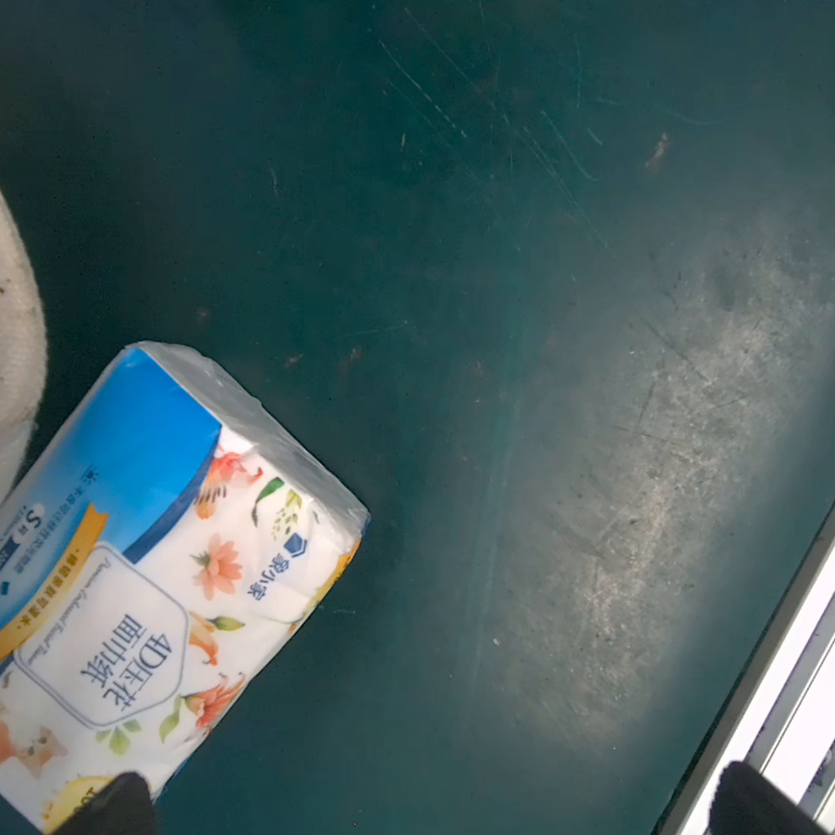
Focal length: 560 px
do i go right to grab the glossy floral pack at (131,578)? no
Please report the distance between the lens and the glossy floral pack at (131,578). 6.1 in
